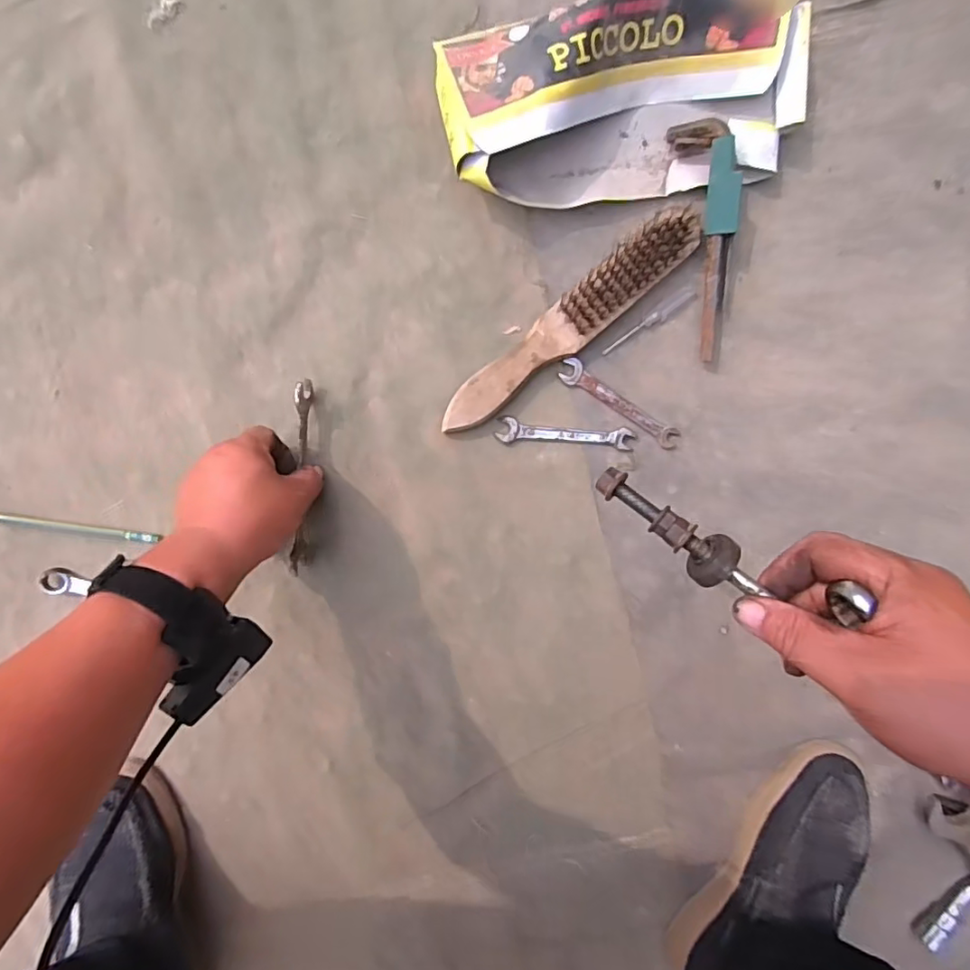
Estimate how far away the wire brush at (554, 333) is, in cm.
45.9
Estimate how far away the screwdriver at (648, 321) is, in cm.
47.4
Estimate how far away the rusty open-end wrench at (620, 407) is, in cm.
48.2
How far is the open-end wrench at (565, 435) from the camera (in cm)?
48.1
